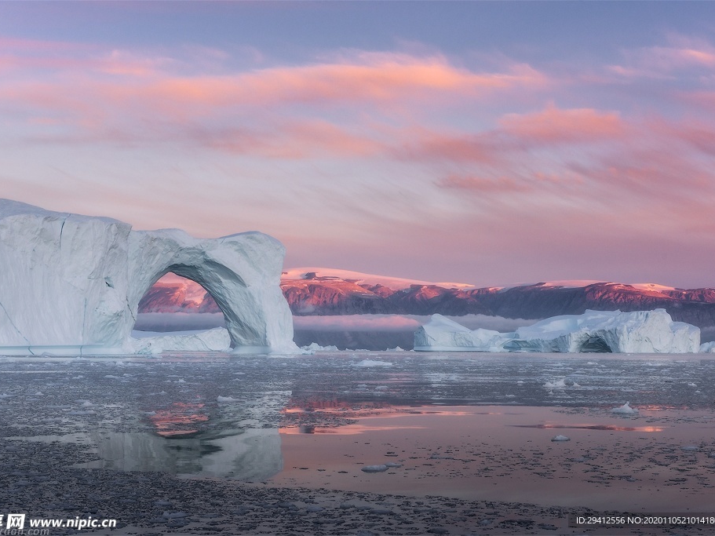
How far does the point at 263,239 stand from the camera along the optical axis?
109 ft

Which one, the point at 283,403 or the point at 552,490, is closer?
the point at 552,490

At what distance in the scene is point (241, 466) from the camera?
16.4 ft

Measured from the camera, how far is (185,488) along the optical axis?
4294 millimetres

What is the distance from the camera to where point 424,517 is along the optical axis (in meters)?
3.72

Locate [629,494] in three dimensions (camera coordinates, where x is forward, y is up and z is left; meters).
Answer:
(4.29, -1.28, -1.54)

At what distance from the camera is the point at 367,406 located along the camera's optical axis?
31.7 feet

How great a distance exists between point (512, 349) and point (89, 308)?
1628 inches

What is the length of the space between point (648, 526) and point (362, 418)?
15.3 feet

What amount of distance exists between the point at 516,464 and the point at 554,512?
4.62ft

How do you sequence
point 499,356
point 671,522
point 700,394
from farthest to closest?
point 499,356
point 700,394
point 671,522

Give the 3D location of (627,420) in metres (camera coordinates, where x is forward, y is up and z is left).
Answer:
(8.13, -1.64, -2.90)

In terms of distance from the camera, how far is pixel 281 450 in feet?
18.6

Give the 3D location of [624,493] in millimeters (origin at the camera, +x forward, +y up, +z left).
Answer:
(4315, -1286, -1523)

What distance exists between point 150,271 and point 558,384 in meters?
21.8

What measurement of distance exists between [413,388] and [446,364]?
49.8 feet

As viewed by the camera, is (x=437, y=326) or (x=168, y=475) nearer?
(x=168, y=475)

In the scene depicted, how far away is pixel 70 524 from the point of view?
3.49 metres

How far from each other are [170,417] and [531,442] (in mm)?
3701

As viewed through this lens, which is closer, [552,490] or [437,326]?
[552,490]

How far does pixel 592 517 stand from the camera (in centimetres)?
376

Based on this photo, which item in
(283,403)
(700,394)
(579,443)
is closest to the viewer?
(579,443)

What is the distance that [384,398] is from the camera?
1107 cm
